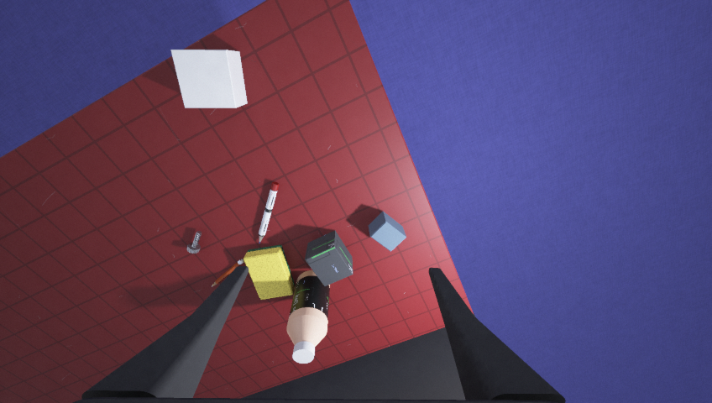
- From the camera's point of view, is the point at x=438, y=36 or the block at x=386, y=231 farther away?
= point at x=438, y=36
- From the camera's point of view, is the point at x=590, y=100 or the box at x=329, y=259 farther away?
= point at x=590, y=100
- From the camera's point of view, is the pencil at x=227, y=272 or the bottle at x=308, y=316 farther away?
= pencil
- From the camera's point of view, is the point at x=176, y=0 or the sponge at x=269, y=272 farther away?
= point at x=176, y=0
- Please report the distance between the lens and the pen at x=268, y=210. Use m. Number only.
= 0.451
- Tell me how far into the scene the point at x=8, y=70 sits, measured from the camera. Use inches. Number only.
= 43.6
